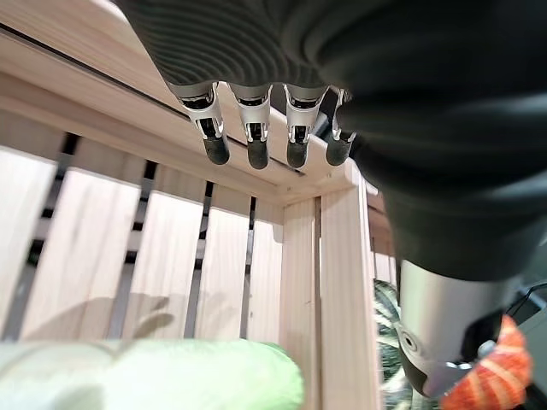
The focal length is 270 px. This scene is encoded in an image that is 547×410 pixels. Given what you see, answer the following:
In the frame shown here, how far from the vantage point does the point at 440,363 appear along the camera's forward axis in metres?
0.111

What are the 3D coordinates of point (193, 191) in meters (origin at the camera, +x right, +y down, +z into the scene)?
(-0.115, -0.040, 0.360)

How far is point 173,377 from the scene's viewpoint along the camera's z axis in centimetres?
23.5

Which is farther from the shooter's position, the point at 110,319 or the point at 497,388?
the point at 497,388

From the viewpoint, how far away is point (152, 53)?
0.075m

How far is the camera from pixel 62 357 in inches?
8.04

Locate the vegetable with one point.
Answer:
(171, 376)

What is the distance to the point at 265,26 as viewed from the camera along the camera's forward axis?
0.061 metres

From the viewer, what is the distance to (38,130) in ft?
0.860

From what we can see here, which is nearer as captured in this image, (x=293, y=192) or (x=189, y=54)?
(x=189, y=54)

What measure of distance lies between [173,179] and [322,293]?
25.0 cm

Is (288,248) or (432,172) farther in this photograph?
(288,248)

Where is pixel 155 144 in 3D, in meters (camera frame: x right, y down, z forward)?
(-0.145, -0.089, 0.312)

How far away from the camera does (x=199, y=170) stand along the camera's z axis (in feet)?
1.157

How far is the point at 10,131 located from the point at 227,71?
293mm

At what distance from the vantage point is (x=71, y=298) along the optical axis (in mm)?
257

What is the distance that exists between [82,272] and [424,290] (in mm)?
302

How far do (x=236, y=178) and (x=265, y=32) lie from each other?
0.321 meters
